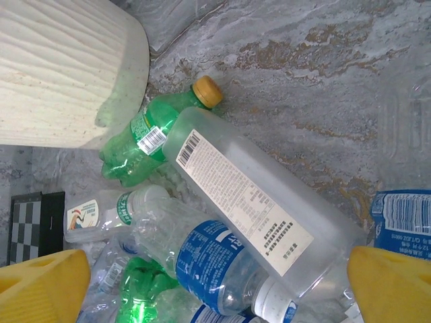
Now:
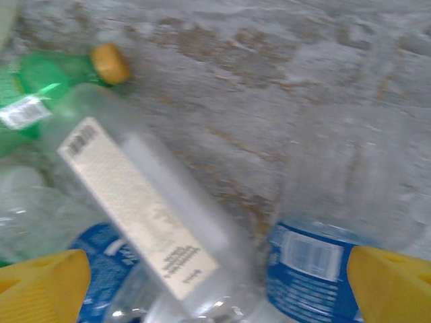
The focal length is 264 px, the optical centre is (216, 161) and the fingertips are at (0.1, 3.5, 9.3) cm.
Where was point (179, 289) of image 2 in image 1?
[279, 265]
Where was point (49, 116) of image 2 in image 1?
[167, 137]
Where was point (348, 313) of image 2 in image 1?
out of view
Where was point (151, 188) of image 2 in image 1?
[243, 175]
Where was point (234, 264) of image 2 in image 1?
[330, 235]
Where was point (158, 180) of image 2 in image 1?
[250, 167]
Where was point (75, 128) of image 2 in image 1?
[185, 141]
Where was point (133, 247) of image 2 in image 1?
[237, 231]
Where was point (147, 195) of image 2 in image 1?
[241, 182]
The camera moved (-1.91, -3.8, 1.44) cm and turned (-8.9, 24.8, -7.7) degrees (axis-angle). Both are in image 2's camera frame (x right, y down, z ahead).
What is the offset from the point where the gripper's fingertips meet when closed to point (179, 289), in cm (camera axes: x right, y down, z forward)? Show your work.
Same point in image 1: (279, 265)
Lens distortion: small
Without the rotation = (279, 265) rotated by (8.9, -24.8, 7.7) degrees = (151, 219)
Parallax in y = 219 - 289 = -70 px
Pixels from centre = 219 - 161 = 58 px
Depth = (focal length · move down - pixels from centre · move ahead) / parallax = (264 · (-3.8) - 58 · 1.44) / (-70) = (-1003.2 - 83.52) / (-70) = -1086.72 / (-70) = 15.5 cm
Right of the camera = (x - centre x) · depth / focal length = (179 - 216) · 15.5 / 264 = -2.2 cm
Down from the camera = (y - centre y) · depth / focal length = (289 - 161) · 15.5 / 264 = 7.5 cm
Offset = (right, down, depth) - fingertips = (-2.2, 7.5, 15.5) - (0.1, 3.5, 9.3) = (-2.3, 4.0, 6.2) cm
Would closing now pinch that exact spot? no
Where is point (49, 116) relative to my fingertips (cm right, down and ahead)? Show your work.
Same point in image 1: (167, 137)
Lens distortion: small
Without the rotation = (167, 137) rotated by (8.9, -24.8, 7.7) degrees = (33, 68)
Parallax in y = 68 - 116 = -48 px
Pixels from centre = 68 - 161 = -93 px
Depth = (focal length · move down - pixels from centre · move ahead) / parallax = (264 · (-3.8) - (-93) · 1.44) / (-48) = (-1003.2 - (-133.92)) / (-48) = -869.28 / (-48) = 18.1 cm
Right of the camera = (x - centre x) · depth / focal length = (49 - 216) · 18.1 / 264 = -11.4 cm
Down from the camera = (y - centre y) · depth / focal length = (116 - 161) · 18.1 / 264 = -3.1 cm
Offset = (right, down, depth) - fingertips = (-11.4, -3.1, 18.1) - (0.1, 3.5, 9.3) = (-11.5, -6.6, 8.8) cm
Would closing now pinch that exact spot? no
